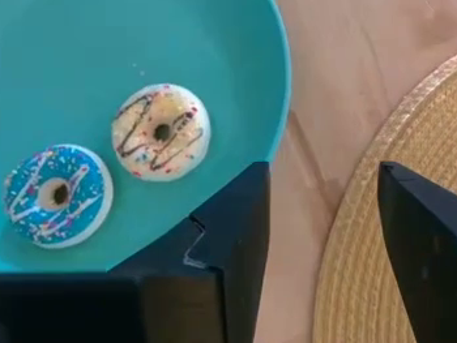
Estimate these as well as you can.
**Question:** Left/right offset of the cream donut at column 161, row 132 with respect to the end effector? No need to be exact.
**Answer:** Left: 7 centimetres

**Question:** What depth would a depth sensor at the camera report for the cream donut at column 161, row 132? No need to be exact.
**Answer:** 21 centimetres

**Question:** How far are the pincers' tips from the blue donut at column 56, row 193? No need to be exact.
**Answer:** 16 centimetres

